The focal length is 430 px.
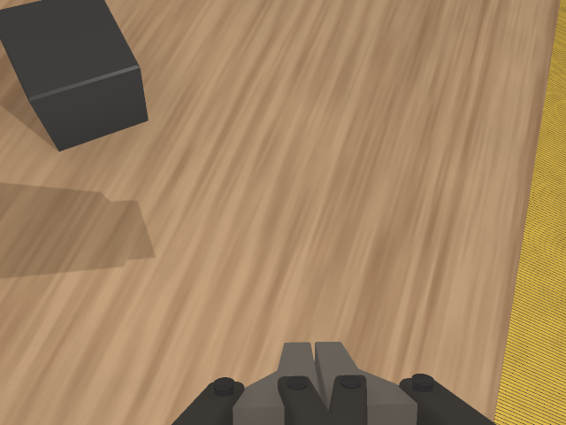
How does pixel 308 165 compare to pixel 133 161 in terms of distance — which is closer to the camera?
pixel 133 161

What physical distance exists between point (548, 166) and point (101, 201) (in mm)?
1583

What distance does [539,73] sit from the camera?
0.300 meters

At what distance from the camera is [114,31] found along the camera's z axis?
186mm

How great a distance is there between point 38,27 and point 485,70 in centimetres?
26.6

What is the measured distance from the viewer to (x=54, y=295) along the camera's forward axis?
0.620ft

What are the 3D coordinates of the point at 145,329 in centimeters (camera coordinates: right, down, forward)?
(-6.2, 5.3, 19.2)

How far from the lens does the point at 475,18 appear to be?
305 mm

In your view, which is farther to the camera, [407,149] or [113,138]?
[407,149]

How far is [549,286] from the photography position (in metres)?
1.283

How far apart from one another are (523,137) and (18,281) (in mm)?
299

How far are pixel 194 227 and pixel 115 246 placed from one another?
0.038 metres

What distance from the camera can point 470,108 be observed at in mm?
276

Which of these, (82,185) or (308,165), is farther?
(308,165)

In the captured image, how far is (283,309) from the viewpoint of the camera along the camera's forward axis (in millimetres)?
208

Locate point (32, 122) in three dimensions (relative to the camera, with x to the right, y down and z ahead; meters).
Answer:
(-0.125, -0.045, 0.212)

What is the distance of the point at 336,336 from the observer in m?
0.210
